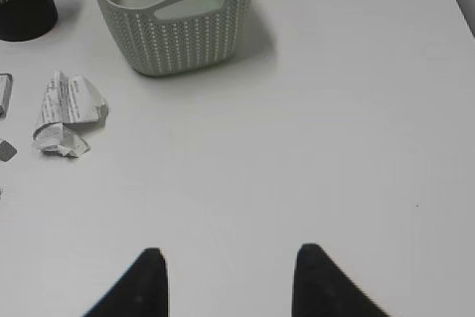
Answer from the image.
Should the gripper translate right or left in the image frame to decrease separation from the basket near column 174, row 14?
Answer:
left
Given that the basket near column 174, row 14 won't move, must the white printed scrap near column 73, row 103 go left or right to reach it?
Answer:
right
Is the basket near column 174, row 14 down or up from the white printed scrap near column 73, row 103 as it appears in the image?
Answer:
up
